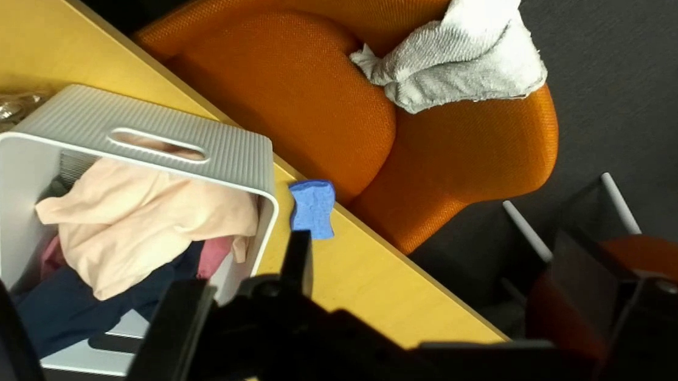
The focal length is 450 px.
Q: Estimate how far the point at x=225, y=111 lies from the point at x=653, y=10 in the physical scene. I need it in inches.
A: They're about 54.1in apart.
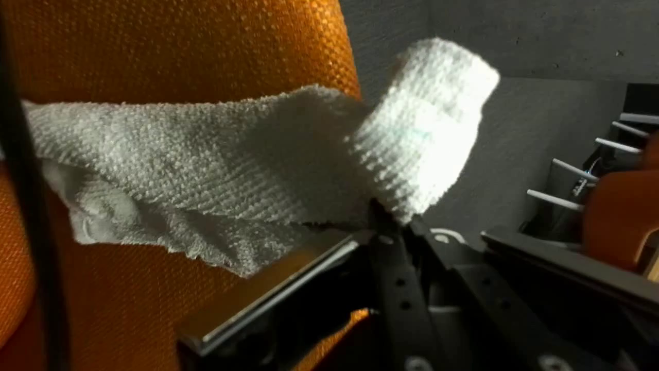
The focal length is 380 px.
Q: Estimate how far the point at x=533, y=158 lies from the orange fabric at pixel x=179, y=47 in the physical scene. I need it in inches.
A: They're about 109.6in apart.
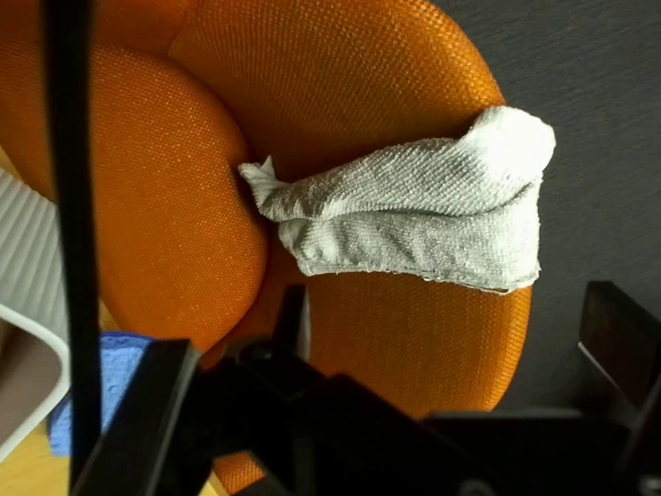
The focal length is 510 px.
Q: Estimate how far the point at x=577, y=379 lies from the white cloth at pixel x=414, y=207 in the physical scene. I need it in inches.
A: They're about 71.6in apart.
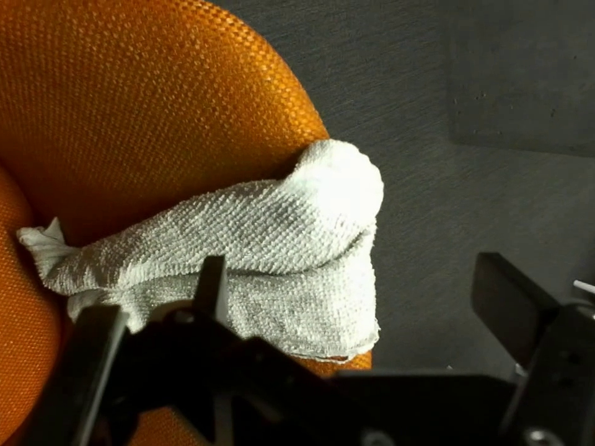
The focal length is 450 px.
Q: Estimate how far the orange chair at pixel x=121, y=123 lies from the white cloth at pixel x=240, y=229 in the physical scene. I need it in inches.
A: They're about 4.5in apart.
